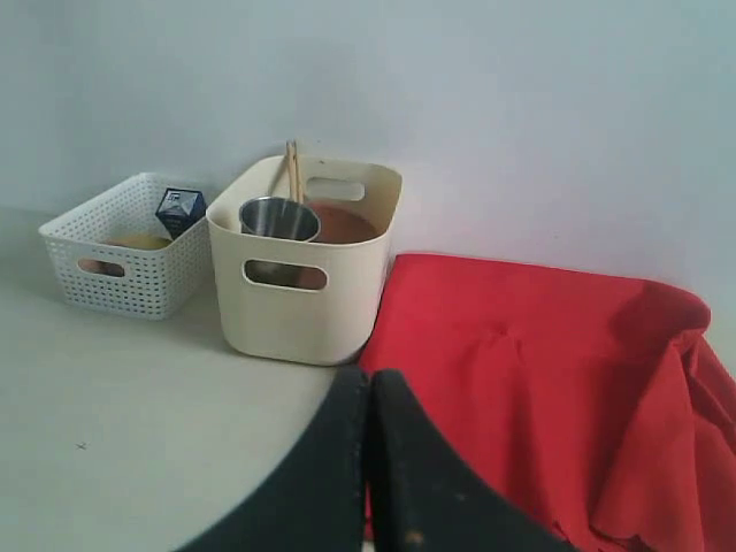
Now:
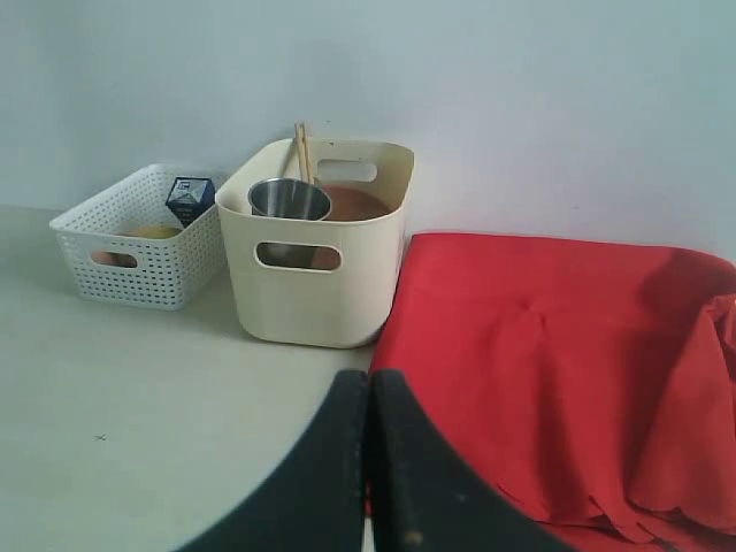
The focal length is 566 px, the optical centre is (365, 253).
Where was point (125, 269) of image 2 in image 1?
[112, 278]
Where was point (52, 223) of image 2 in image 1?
[41, 229]
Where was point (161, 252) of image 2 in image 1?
[149, 263]
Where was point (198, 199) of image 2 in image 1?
[188, 211]
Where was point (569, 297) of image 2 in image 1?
[545, 324]
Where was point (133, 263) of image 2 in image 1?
[121, 273]
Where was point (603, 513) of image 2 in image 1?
[566, 539]
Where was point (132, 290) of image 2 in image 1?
[118, 298]
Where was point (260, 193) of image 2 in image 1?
[250, 212]
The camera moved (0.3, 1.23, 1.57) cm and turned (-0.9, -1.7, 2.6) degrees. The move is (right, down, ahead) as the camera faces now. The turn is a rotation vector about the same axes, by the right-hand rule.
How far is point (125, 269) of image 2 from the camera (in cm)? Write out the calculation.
In image 1: (112, 278)
Lens distortion: small
Corrected for the turn = (112, 278) rotated by (0.9, 1.7, -2.6) degrees = (133, 280)
Disparity in y = 280 - 269 = 11 px
Pixels from centre = 280 - 253 = 27 px
Depth = (focal length * move down - pixels from centre * move ahead) / disparity = (566 * 1.23 - 27 * 1.57) / 11 = (696.18 - 42.39) / 11 = 653.79 / 11 = 59.4 cm
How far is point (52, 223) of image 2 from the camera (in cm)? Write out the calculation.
In image 1: (41, 229)
Lens distortion: small
Corrected for the turn = (41, 229) rotated by (0.9, 1.7, -2.6) degrees = (62, 235)
Disparity in y = 235 - 223 = 12 px
Pixels from centre = 235 - 253 = -18 px
Depth = (focal length * move down - pixels from centre * move ahead) / disparity = (566 * 1.23 - (-18) * 1.57) / 12 = (696.18 - (-28.26)) / 12 = 724.44 / 12 = 60.4 cm
